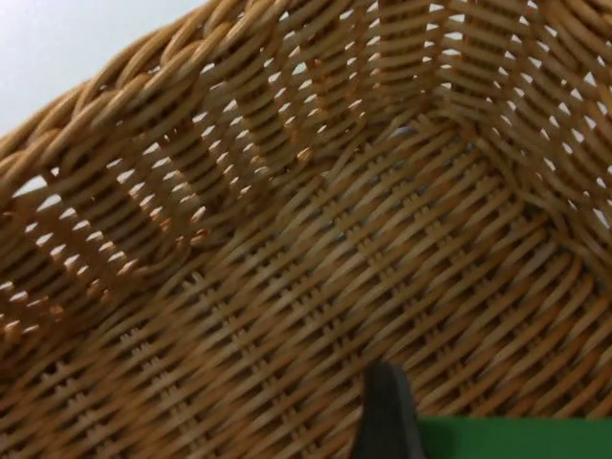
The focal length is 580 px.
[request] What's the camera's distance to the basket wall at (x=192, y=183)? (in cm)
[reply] 17
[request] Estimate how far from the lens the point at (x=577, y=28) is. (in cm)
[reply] 15
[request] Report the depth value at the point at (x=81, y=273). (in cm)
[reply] 17
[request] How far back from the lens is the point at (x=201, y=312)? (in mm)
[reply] 179
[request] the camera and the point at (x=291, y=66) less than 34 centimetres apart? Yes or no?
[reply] Yes
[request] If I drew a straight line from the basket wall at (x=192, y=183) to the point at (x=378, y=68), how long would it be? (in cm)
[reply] 7
